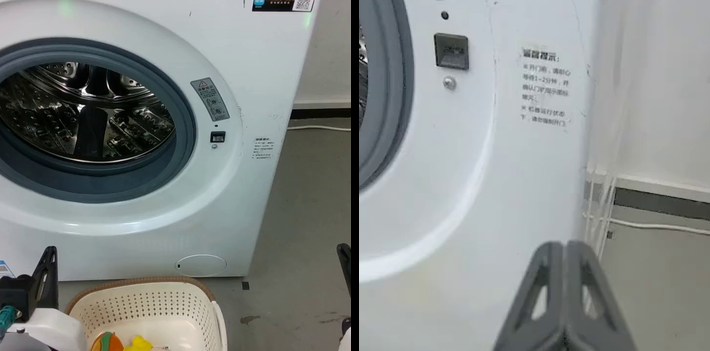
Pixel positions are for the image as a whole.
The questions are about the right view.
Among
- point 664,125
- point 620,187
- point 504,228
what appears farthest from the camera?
point 620,187

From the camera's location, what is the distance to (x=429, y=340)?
0.478 metres

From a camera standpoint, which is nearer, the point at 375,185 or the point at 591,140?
the point at 591,140

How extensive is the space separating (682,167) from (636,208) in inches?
4.91

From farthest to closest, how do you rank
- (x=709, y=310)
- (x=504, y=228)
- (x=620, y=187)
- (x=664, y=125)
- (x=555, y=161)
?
1. (x=620, y=187)
2. (x=664, y=125)
3. (x=709, y=310)
4. (x=504, y=228)
5. (x=555, y=161)

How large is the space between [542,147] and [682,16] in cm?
54.5

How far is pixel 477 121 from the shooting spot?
34.7cm

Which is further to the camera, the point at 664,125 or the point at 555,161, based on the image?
the point at 664,125

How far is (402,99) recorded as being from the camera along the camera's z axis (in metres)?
0.359

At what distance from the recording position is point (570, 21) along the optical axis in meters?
0.277

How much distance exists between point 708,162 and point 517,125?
0.642 metres

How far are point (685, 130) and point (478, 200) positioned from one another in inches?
23.21

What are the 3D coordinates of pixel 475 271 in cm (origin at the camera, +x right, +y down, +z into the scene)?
(-5.1, 8.1, 40.4)

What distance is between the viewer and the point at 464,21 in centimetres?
31.4

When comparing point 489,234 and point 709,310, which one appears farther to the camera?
point 709,310

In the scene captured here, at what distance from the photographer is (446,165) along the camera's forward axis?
0.378 meters

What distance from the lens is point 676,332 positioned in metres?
0.714

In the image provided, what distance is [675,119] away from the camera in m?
0.847

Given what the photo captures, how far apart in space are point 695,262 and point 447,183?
1.963 ft

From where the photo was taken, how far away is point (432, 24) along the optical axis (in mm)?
322

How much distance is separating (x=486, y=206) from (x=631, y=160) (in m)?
0.588

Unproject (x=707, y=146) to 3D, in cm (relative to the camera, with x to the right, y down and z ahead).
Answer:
(30.9, -5.2, 85.5)

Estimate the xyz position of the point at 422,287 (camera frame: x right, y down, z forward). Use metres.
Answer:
(-0.104, 0.103, 0.435)
